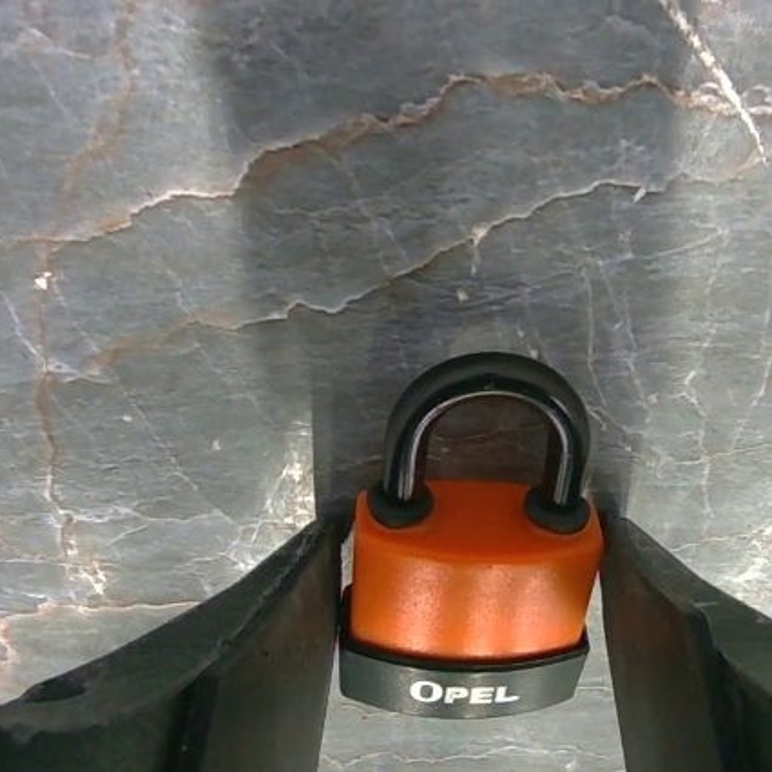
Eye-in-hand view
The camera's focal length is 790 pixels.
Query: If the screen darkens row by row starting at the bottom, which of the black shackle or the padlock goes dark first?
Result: the padlock
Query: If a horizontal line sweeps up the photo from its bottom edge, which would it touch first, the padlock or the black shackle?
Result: the padlock
